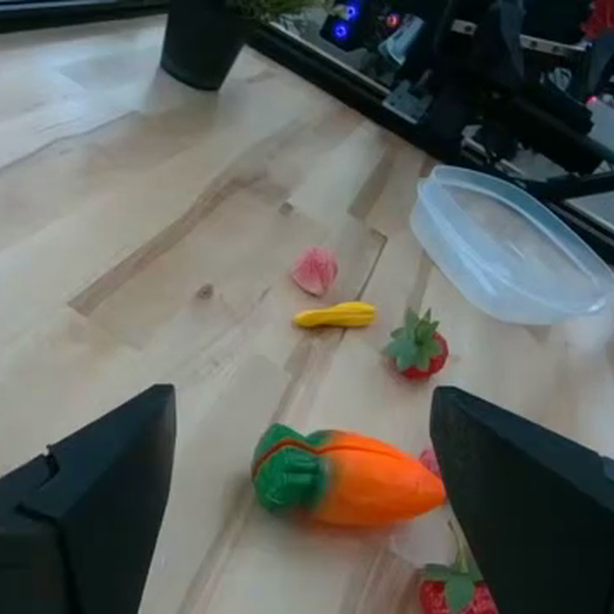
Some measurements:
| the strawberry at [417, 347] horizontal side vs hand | right |
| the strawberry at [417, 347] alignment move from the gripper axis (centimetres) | right 8.6 / down 7.8 |
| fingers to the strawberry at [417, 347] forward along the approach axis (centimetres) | 21.0 |
